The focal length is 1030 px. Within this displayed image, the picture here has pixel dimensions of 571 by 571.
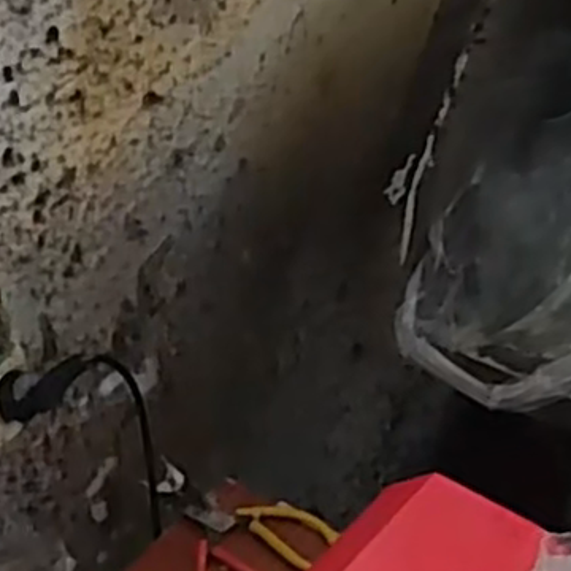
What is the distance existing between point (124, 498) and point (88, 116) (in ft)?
1.446

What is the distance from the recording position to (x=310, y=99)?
1070 mm

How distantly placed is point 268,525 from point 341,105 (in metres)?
0.478

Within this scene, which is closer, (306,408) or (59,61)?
(59,61)

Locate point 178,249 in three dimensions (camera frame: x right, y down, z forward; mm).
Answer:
(-100, -33, 955)

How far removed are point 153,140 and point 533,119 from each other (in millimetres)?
408

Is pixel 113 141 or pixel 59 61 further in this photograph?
pixel 113 141

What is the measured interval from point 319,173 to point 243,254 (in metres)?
0.145

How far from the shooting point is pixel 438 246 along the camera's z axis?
36.45 inches

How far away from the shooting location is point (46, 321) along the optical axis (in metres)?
0.830

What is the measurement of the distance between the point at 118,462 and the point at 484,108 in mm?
486

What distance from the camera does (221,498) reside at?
92.1 cm

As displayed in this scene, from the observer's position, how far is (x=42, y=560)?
2.754ft

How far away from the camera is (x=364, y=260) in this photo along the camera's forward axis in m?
1.280

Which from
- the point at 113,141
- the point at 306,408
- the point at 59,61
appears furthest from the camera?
the point at 306,408

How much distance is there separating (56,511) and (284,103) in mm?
451

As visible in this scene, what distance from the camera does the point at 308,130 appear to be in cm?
109.0

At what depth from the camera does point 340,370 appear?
4.484ft

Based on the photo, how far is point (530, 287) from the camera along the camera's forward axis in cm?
99.5

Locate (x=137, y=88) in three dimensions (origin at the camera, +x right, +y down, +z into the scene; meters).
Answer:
(-0.119, -0.158, 0.830)

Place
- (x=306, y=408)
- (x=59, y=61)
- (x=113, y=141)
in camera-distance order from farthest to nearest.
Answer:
(x=306, y=408), (x=113, y=141), (x=59, y=61)

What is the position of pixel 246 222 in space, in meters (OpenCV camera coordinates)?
(-0.039, -0.063, 1.045)
